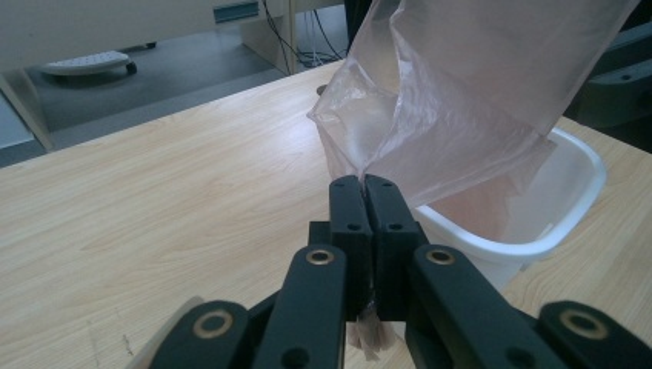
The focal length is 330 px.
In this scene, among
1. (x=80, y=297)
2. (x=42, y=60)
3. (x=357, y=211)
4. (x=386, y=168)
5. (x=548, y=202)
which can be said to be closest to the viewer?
(x=357, y=211)

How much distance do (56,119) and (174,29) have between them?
2.208 ft

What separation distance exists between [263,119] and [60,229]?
27.4cm

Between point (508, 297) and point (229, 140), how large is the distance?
0.366 m

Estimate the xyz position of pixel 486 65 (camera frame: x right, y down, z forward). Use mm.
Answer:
(67, -50, 139)

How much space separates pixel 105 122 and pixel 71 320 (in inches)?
57.82

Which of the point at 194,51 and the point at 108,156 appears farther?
the point at 194,51

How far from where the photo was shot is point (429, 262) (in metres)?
0.069

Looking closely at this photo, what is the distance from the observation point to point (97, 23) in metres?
1.207

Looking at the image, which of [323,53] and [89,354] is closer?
[89,354]

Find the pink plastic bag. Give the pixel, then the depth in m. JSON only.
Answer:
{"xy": [460, 99], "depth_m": 0.147}

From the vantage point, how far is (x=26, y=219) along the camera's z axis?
0.342m

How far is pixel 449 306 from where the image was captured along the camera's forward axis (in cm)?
5.6

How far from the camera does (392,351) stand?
26.1 centimetres

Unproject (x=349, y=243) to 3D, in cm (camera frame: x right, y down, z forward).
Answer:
(0.5, 1.4, 7.9)

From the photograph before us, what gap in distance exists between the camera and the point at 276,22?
5.407 feet

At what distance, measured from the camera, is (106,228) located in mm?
337

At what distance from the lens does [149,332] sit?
0.265m
